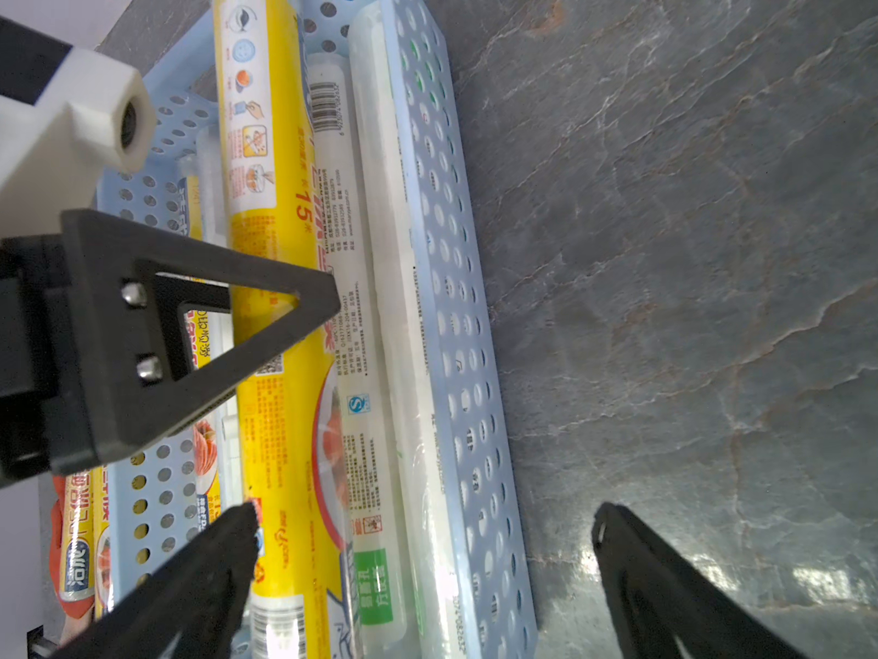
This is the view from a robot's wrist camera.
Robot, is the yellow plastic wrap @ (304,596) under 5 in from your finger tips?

yep

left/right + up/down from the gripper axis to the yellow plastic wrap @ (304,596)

left 1.6 in, down 1.9 in

